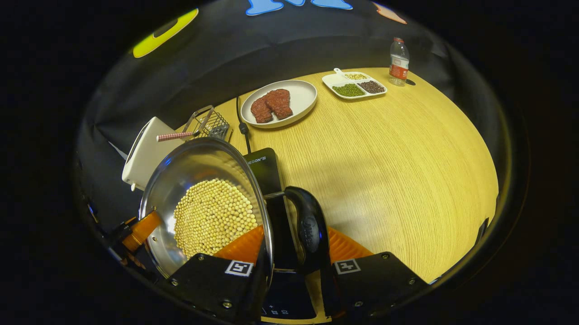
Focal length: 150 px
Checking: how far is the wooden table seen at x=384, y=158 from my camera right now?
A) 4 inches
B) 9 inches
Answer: B) 9 inches
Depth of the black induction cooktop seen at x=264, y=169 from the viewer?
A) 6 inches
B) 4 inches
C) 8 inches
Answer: C) 8 inches
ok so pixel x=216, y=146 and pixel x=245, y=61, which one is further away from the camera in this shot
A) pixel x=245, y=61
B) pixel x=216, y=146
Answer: A) pixel x=245, y=61
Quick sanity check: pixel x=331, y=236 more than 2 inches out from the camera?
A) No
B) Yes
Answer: B) Yes
